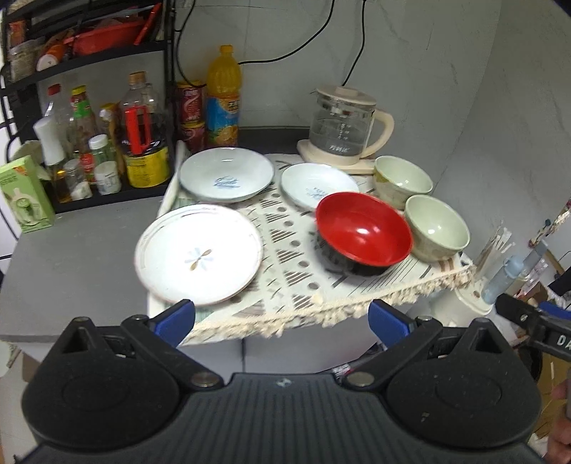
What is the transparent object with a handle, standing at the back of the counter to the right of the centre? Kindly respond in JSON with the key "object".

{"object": "glass kettle or jug on a cream-coloured base"}

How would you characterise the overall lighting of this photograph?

Fairly bright and even

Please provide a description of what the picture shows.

The picture shows a kitchen counter with plates and bowls set on a patterned fringed mat, bottles and a shelf to the left, a glass appliance at the back, and black gripper parts in the foreground.

Is the spot at (329, 227) less than 0.66 m away from where the picture was taken? Reply YES or NO.

YES

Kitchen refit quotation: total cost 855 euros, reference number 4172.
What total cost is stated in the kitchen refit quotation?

855 euros

